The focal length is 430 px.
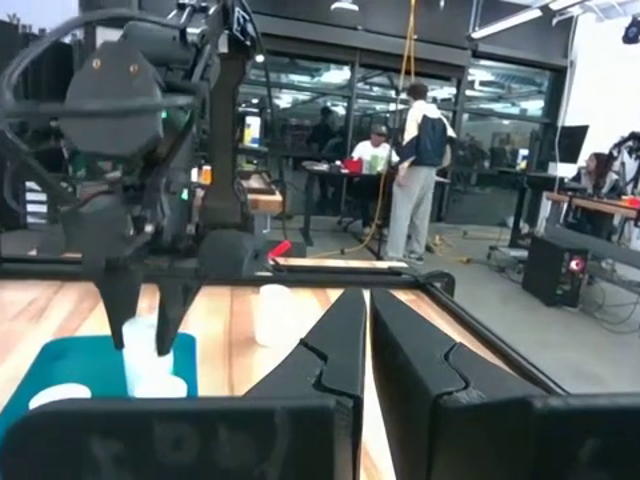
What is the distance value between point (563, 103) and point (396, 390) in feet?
18.075

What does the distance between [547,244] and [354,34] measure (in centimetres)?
272.3

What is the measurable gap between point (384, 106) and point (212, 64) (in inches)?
171.61

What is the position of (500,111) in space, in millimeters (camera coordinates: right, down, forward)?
(2016, -1435, 4716)

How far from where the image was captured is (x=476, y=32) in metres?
4.370

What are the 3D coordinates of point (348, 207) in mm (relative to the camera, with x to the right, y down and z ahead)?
(271, -306, 4039)

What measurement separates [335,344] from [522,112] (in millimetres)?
5381

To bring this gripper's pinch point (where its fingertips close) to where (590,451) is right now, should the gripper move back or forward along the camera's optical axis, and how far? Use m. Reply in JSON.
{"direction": "back", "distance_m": 0.074}

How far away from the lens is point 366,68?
4.386 m

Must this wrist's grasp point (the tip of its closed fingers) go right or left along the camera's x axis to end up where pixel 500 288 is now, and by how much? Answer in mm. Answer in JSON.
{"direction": "right", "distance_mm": 1392}

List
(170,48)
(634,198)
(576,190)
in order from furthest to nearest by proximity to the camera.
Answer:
(576,190) > (634,198) > (170,48)

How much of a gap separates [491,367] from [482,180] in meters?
5.179

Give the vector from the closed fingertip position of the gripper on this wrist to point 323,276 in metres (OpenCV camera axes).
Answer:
(-0.008, 0.050, 0.688)

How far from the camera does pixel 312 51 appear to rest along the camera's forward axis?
427.0 cm

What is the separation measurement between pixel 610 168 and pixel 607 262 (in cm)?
72.0

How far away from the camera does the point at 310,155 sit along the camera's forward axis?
4.479 m

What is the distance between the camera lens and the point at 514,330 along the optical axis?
2.551 metres

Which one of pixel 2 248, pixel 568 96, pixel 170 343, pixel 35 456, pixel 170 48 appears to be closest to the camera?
pixel 35 456

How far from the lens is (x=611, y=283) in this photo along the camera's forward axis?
2.993 m

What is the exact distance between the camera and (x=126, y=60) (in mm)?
287

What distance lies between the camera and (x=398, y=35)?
4300mm

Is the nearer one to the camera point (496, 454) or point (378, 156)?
point (496, 454)

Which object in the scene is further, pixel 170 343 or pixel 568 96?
pixel 568 96

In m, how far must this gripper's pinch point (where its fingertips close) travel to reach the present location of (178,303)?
0.292

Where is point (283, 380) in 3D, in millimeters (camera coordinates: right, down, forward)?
(-5, 20, 63)

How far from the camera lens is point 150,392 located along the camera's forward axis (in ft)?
1.056

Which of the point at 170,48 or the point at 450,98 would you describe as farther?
the point at 450,98
